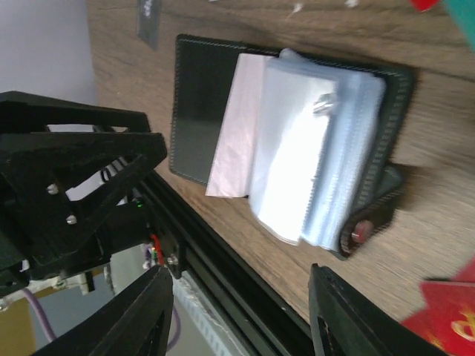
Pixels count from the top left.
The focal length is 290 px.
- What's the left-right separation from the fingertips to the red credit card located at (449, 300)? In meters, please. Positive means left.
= -0.093
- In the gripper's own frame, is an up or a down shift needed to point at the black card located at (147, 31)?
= up
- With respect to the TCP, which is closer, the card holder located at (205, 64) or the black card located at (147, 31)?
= card holder
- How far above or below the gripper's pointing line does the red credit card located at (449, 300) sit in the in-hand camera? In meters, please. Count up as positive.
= -0.032
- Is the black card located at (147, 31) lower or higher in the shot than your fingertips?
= higher
